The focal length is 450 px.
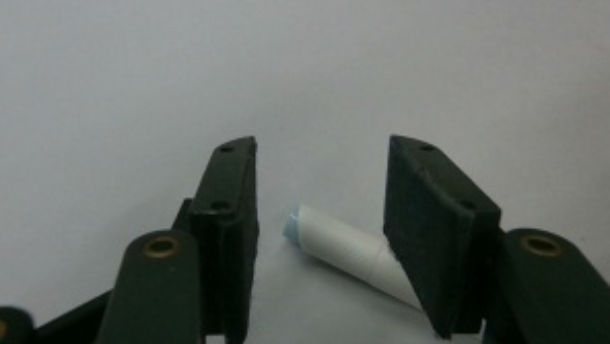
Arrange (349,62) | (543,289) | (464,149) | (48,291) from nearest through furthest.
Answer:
(543,289) → (48,291) → (464,149) → (349,62)

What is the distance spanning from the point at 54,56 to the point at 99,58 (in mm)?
20

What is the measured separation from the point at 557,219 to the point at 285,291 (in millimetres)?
91

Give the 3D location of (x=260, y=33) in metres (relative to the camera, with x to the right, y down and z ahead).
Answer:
(-0.020, -0.061, 0.194)

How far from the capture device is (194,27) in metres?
0.20

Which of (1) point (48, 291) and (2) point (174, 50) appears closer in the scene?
(1) point (48, 291)

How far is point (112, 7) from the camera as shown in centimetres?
20.1

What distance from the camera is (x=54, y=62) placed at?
0.18 metres

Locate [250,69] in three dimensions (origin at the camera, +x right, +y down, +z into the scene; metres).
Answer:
(-0.023, -0.043, 0.182)

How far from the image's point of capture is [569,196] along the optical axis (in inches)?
6.08

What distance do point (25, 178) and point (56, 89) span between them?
4.1cm

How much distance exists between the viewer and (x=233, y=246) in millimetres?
73

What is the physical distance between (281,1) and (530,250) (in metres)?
0.17

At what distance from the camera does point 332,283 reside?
13.7cm

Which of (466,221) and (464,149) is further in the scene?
(464,149)

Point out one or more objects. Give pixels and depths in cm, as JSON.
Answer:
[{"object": "white pen-like tube", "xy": [343, 248], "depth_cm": 13.2}]

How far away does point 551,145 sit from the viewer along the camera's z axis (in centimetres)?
16.5

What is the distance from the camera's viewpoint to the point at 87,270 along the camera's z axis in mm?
136
